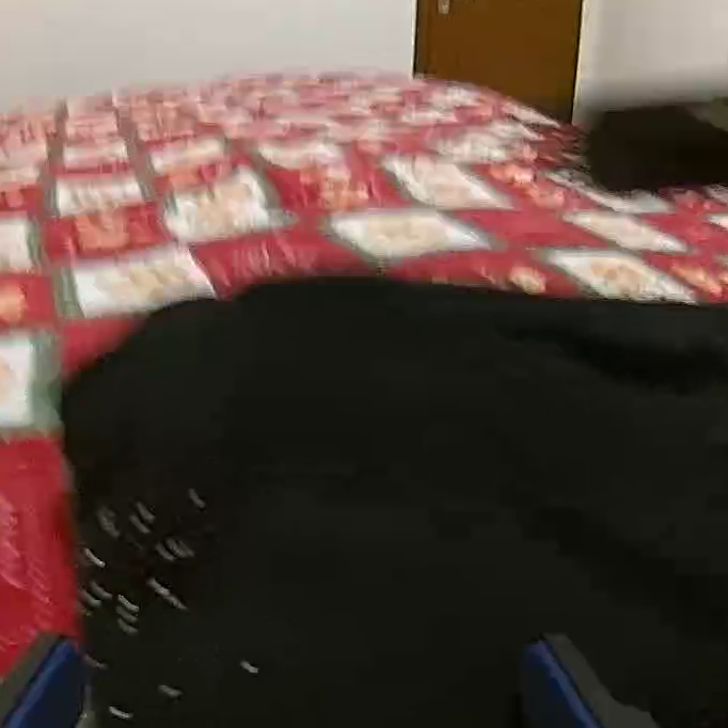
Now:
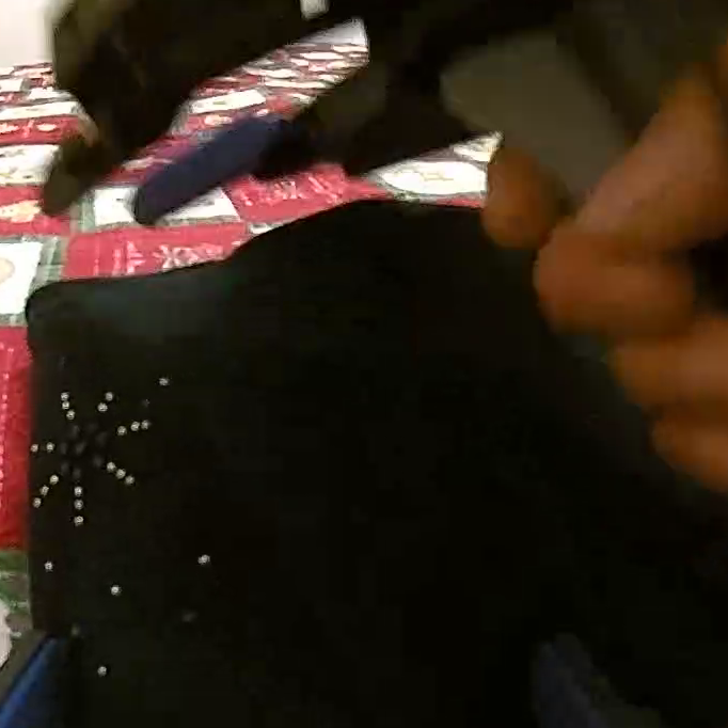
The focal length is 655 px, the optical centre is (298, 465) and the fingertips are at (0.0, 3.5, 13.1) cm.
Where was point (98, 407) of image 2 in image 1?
[133, 520]
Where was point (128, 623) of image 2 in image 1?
[178, 711]
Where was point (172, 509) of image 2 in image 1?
[215, 619]
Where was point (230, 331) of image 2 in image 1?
[244, 420]
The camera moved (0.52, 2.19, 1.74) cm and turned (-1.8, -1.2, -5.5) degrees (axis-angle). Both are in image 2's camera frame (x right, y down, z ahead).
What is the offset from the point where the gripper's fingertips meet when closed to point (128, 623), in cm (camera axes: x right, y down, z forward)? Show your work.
Same point in image 1: (178, 711)
Lens distortion: too large to triangulate
Depth ~ 11.1 cm
Right of the camera ~ -3.0 cm
Down from the camera ~ 2.8 cm
Offset = (right, down, depth) - fingertips = (-3.0, 2.8, 11.1) - (0.0, 3.5, 13.1) = (-3.0, -0.7, -2.0) cm
Between the fingers? maybe
